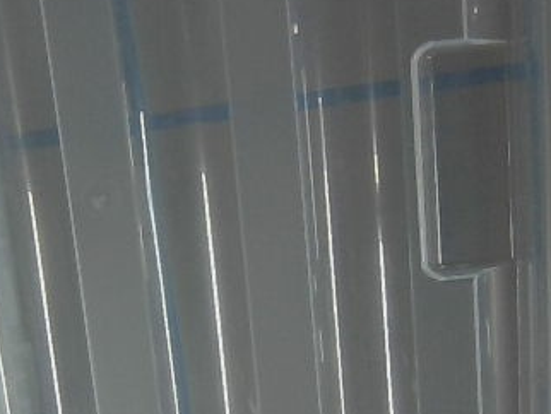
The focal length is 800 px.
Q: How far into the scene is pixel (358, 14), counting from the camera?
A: about 473 millimeters
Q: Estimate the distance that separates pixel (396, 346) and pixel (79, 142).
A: about 231 millimeters
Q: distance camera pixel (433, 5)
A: about 478 millimeters
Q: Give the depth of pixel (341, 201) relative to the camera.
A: about 485 millimeters
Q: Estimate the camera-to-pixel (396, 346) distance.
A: about 501 millimeters
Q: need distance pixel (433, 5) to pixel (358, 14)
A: about 45 millimeters
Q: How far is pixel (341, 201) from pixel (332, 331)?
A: about 81 millimeters
